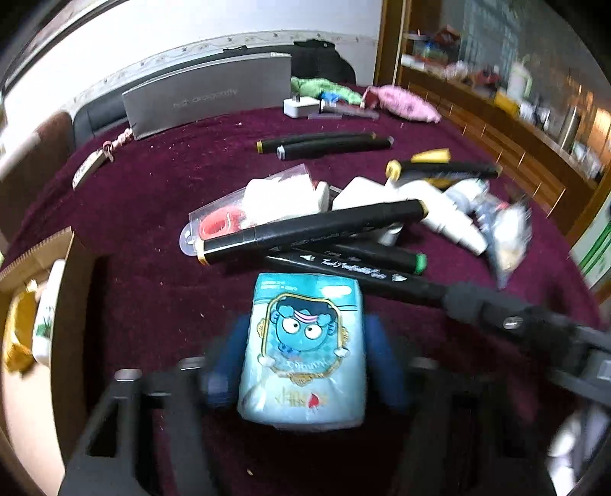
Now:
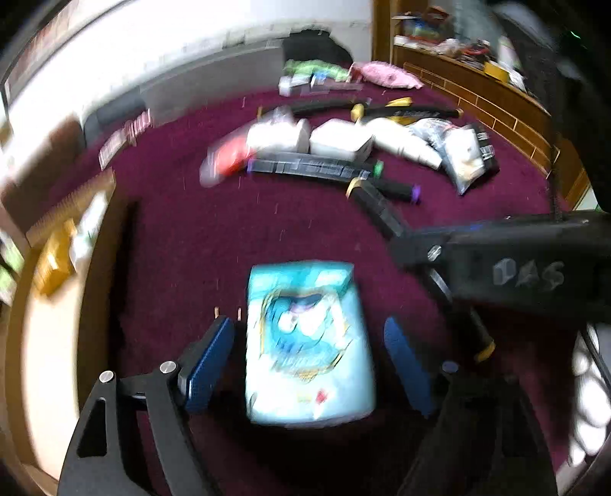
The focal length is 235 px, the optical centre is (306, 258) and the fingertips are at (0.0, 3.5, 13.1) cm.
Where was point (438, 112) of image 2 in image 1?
[479, 172]
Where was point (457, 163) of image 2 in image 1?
[503, 253]
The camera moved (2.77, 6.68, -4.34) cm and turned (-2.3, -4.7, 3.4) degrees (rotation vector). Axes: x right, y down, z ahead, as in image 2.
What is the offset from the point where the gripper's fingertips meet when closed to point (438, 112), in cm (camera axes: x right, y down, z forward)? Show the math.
Match in image 1: (479, 172)
Lens distortion: too large to triangulate
Estimated depth ~ 20.3 cm
Right of the camera ~ 15.4 cm
Down from the camera ~ -17.0 cm
Offset = (right, down, depth) - fingertips = (15.4, -17.0, 20.3) - (0.0, 3.5, 13.1) = (15.4, -20.5, 7.2) cm
Between the fingers? no
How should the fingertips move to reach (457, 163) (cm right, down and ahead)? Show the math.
Match in image 1: (503, 253)
Lens distortion: too large to triangulate
Estimated depth ~ 16.8 cm
Right of the camera ~ 13.8 cm
Down from the camera ~ -8.6 cm
Offset = (right, down, depth) - fingertips = (13.8, -8.6, 16.8) - (0.0, 3.5, 13.1) = (13.8, -12.1, 3.7) cm
Between the fingers? no
